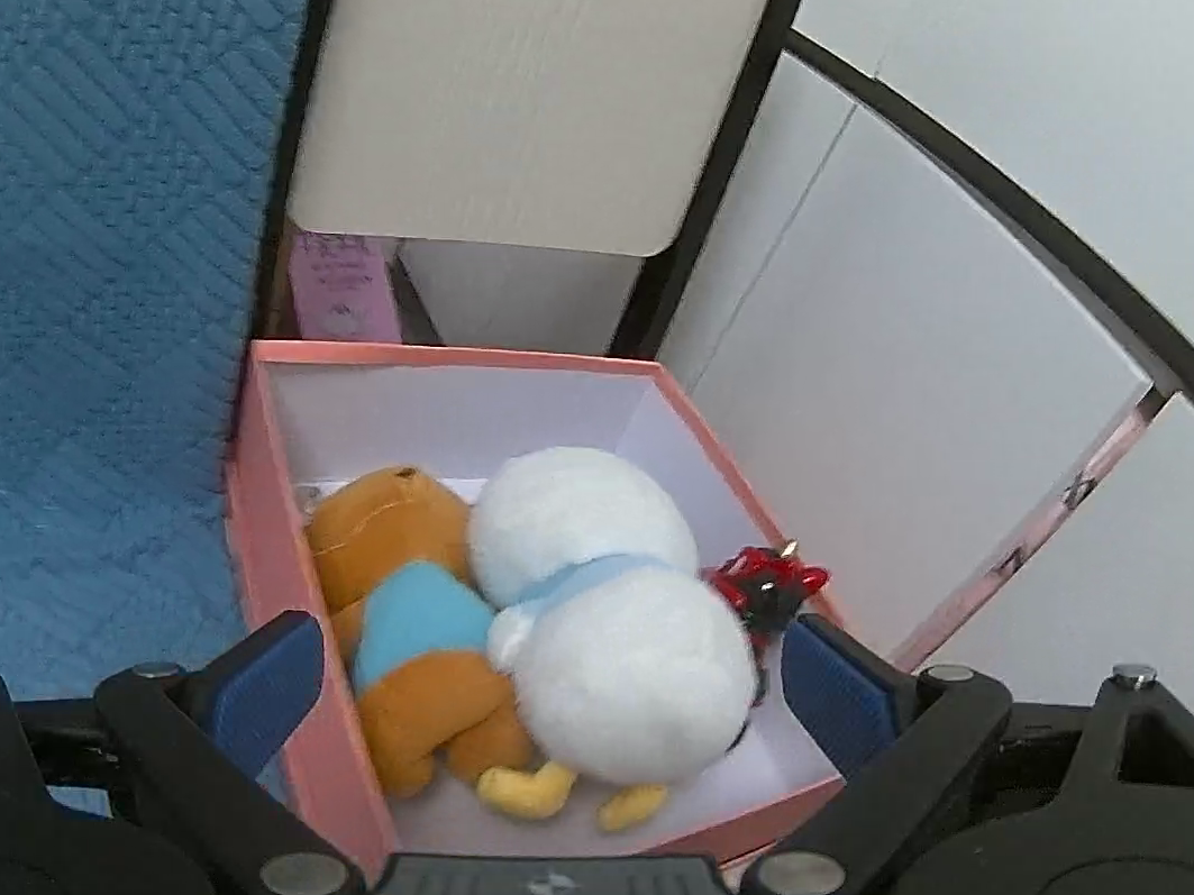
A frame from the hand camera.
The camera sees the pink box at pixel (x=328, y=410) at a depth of 52 centimetres.
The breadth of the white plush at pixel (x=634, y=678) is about 11 centimetres.
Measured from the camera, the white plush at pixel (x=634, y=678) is 34 centimetres away.
